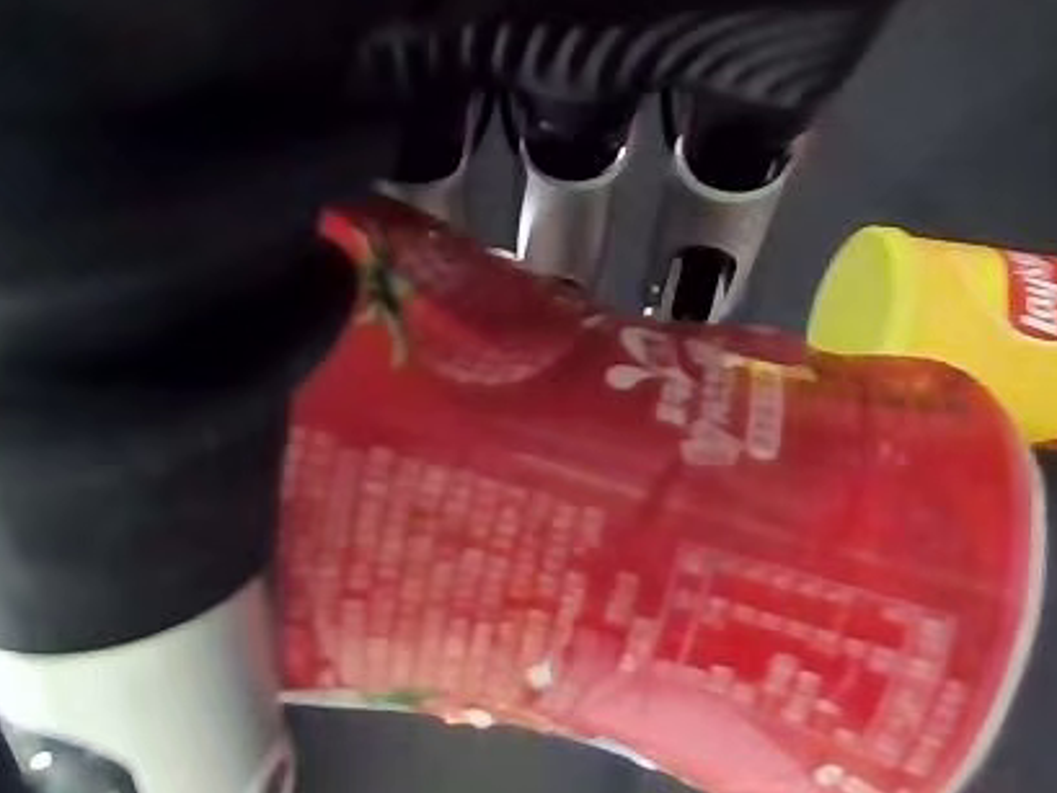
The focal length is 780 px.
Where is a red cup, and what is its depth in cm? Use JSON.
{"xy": [657, 608], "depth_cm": 8.7}
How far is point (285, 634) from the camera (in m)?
0.09
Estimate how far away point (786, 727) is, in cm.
8.8
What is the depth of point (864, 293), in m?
0.17
